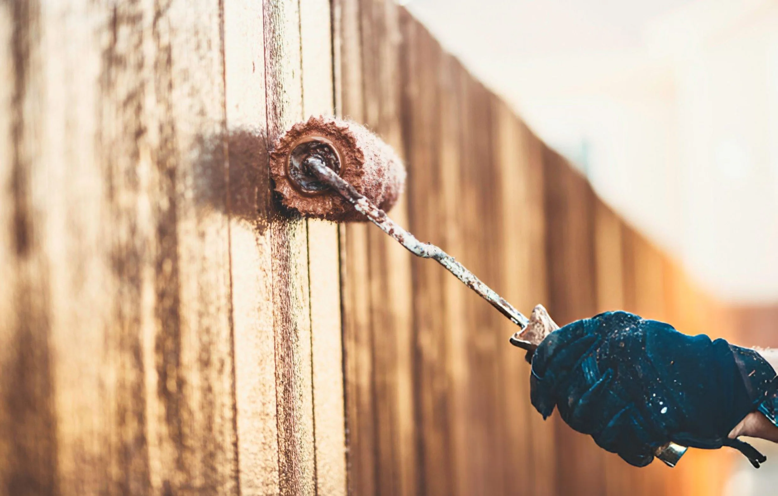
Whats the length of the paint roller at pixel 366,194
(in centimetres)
33.0
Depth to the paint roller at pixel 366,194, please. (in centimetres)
52.5
